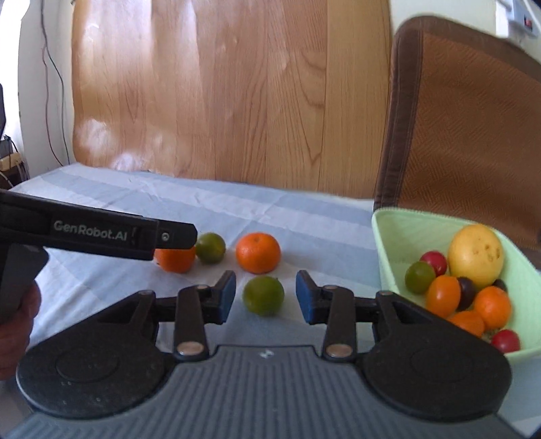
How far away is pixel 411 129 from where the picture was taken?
284 mm

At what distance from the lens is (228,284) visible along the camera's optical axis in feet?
0.379

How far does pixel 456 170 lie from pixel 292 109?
0.859ft

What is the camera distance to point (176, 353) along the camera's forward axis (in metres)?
0.054

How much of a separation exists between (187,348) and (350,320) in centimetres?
4.7

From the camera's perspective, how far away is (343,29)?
264 millimetres

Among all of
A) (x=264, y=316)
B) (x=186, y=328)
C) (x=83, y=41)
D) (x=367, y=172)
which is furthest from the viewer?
(x=83, y=41)

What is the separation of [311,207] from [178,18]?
0.411 m

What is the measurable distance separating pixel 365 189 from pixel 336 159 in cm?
6.5

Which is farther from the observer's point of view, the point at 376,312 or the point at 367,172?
the point at 367,172

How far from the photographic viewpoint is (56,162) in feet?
1.909

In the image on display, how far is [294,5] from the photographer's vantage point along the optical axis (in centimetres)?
26.8

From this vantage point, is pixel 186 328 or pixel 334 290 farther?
pixel 334 290

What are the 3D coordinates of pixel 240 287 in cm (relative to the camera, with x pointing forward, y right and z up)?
(19.6, -1.9, -5.7)

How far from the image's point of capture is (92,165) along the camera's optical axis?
52.2cm

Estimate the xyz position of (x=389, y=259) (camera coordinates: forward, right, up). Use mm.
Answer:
(228, 126, -43)

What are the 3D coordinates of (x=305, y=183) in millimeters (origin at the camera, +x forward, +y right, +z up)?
(396, 67, 53)

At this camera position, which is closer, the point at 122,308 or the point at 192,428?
the point at 192,428

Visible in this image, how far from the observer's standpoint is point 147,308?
7.4 centimetres

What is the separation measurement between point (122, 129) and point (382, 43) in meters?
0.533

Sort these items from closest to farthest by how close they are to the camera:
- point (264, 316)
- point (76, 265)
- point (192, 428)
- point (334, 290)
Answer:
point (192, 428) → point (334, 290) → point (264, 316) → point (76, 265)

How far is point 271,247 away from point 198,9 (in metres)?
0.410

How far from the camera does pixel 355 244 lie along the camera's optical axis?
0.869 ft
